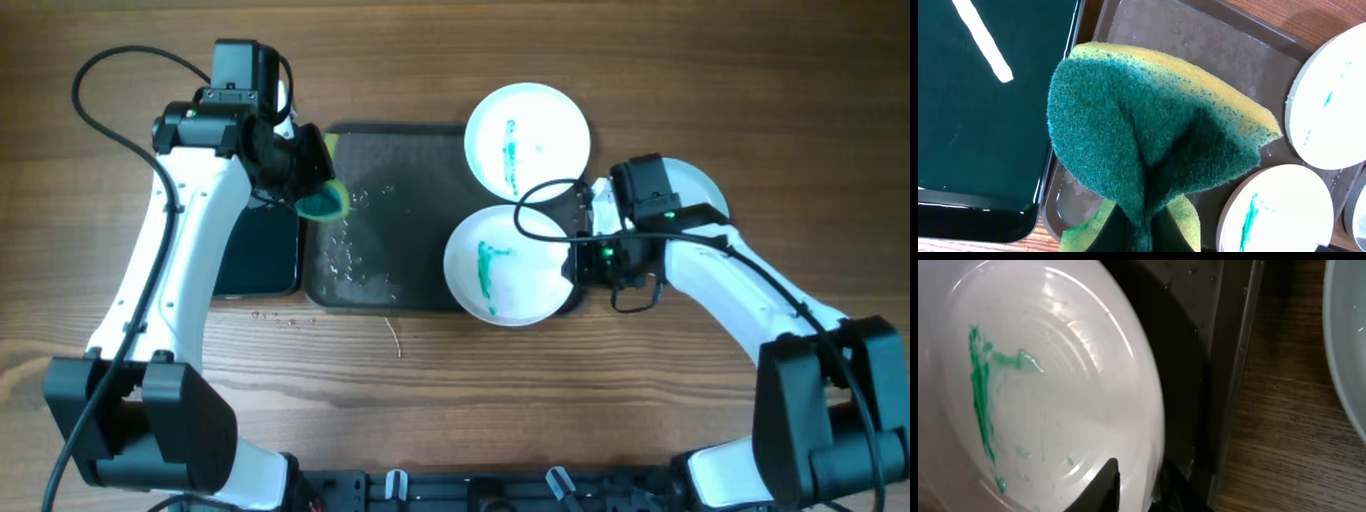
tool-frame planar end effector move to the clean plate at <1348, 343> (cm; count right and up as positive): [7.5, 5.1]
depth of the clean plate at <1348, 343> (cm): 8.1
